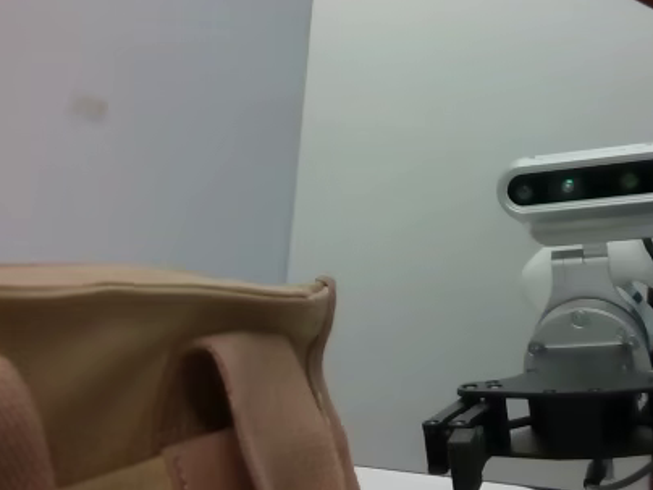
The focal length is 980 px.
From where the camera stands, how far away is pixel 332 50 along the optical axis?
2.271 metres

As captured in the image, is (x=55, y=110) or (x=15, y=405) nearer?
(x=15, y=405)

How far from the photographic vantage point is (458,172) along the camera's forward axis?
2384 mm

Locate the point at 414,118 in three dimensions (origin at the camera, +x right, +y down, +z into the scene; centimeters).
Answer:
(21.0, -30.1, 233.4)

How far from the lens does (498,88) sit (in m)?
2.332

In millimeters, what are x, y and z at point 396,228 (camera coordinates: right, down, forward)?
(172, -40, 2411)

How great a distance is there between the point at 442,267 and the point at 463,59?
519 mm

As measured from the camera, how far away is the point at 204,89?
90.2 cm

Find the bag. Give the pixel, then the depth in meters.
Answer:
[67,419], 0.238 meters

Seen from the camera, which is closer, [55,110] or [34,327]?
[34,327]

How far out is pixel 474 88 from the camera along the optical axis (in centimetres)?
232.7

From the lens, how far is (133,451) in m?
0.263

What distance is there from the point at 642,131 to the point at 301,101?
5.506ft

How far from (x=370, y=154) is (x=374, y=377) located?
0.579 metres

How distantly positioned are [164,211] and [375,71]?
146.5 cm

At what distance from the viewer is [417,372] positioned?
8.292 feet

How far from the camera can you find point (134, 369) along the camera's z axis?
255mm

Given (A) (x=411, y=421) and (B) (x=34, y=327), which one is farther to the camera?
(A) (x=411, y=421)
